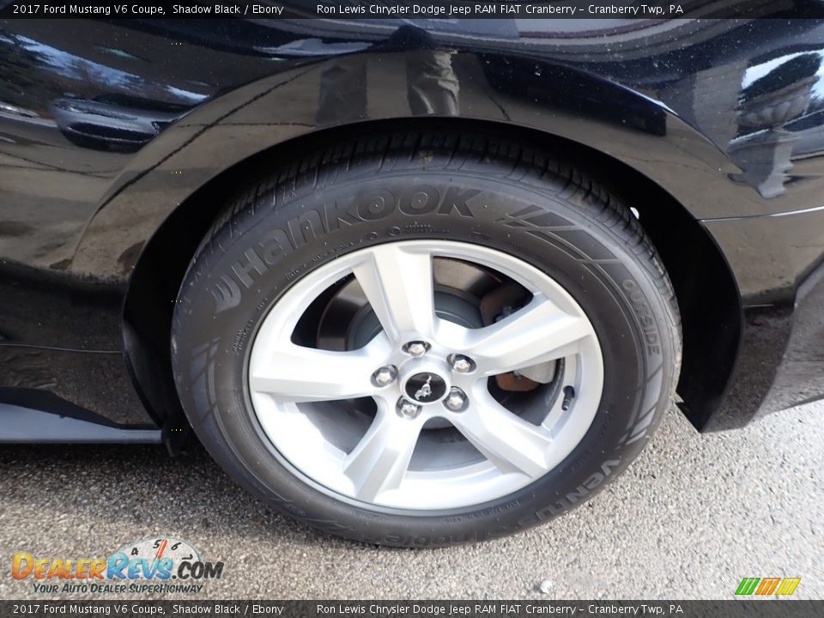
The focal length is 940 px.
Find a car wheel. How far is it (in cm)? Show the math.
Pixel: (426, 338)
Edge pixels: (172, 342), (680, 338)
Span in the image = sqrt((680 - 172)^2 + (342 - 338)^2) = 508 px
Real span: about 71.0 cm
Depth = focal length * real span / span in the image = 940 * 71.0 / 508 = 131.4 cm
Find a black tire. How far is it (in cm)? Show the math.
Pixel: (463, 211)
Edge pixels: (175, 311), (676, 307)
Span in the image = sqrt((676 - 175)^2 + (311 - 307)^2) = 501 px
Real span: about 66.1 cm
Depth = focal length * real span / span in the image = 940 * 66.1 / 501 = 124.0 cm
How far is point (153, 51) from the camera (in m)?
1.125
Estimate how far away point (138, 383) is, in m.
1.366
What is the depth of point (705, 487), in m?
1.582
